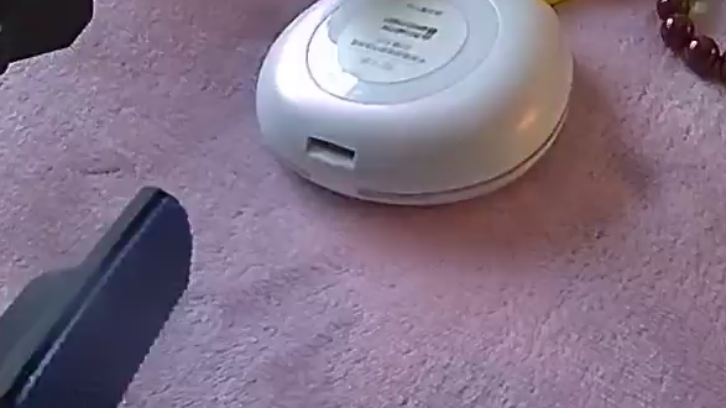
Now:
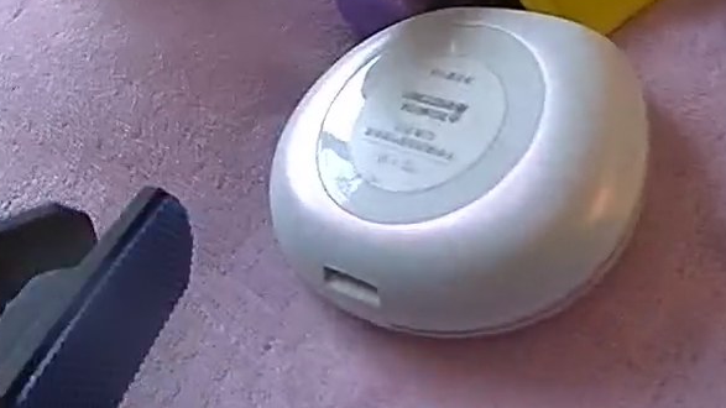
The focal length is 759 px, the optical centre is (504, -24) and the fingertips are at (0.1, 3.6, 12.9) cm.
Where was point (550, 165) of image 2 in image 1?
[501, 74]
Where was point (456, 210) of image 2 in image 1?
[426, 97]
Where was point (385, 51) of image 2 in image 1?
out of view
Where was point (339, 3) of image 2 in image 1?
out of view
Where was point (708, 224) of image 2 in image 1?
[612, 145]
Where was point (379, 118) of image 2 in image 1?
[362, 33]
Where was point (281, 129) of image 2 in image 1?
[271, 41]
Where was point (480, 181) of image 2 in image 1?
[446, 78]
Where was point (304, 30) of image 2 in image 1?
out of view
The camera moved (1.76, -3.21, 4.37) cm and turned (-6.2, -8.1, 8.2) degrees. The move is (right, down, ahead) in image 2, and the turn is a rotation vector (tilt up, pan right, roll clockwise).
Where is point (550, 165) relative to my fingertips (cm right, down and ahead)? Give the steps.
Match in image 1: (501, 74)
Lens distortion: small
Without the rotation = (501, 74) rotated by (6.2, 8.1, -8.2) degrees = (617, -16)
Parallax in y = -16 - 165 = -181 px
Pixels from centre = -16 - (-24) = 8 px
Depth = (focal length × move down - pixels from centre × move ahead) / parallax = (759 × (-3.21) - 8 × 4.37) / (-181) = (-2436.39 - 34.96) / (-181) = -2471.35 / (-181) = 13.7 cm
Right of the camera = (x - centre x) × depth / focal length = (550 - 504) × 13.7 / 759 = 0.8 cm
Down from the camera = (y - centre y) × depth / focal length = (165 - (-24)) × 13.7 / 759 = 3.4 cm
Offset = (right, down, depth) - fingertips = (0.8, 3.4, 13.7) - (0.1, 3.6, 12.9) = (0.7, -0.2, 0.8) cm
Between the fingers? maybe
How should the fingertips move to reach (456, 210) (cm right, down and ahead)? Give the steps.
Match in image 1: (426, 97)
Lens distortion: small
Without the rotation = (426, 97) rotated by (6.2, 8.1, -8.2) degrees = (546, 16)
Parallax in y = 16 - 210 = -194 px
Pixels from centre = 16 - (-24) = 40 px
Depth = (focal length × move down - pixels from centre × move ahead) / parallax = (759 × (-3.21) - 40 × 4.37) / (-194) = (-2436.39 - 174.8) / (-194) = -2611.19 / (-194) = 13.5 cm
Right of the camera = (x - centre x) × depth / focal length = (456 - 504) × 13.5 / 759 = -0.9 cm
Down from the camera = (y - centre y) × depth / focal length = (210 - (-24)) × 13.5 / 759 = 4.2 cm
Offset = (right, down, depth) - fingertips = (-0.9, 4.2, 13.5) - (0.1, 3.6, 12.9) = (-1.0, 0.6, 0.6) cm
Between the fingers? yes
